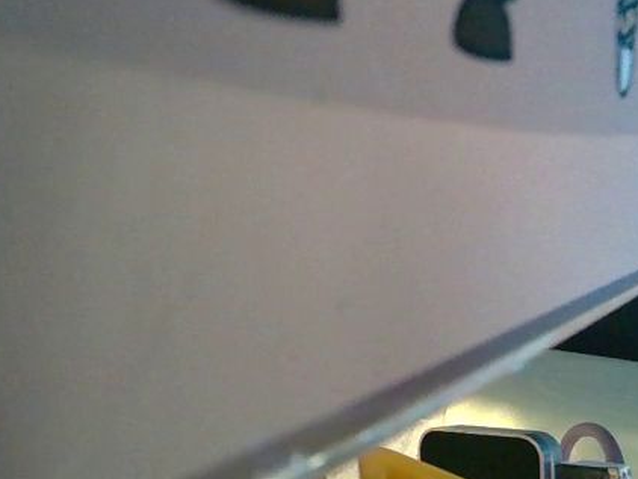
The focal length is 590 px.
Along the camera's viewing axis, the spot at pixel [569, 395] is 16.1 in out.
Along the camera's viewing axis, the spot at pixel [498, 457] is 7.4 in out.
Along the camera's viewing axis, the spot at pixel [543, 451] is 7.1 in out.
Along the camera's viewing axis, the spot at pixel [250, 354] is 2.5 in out.
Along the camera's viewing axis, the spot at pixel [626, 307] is 22.3 in out.
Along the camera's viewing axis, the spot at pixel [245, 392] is 2.5 in out.
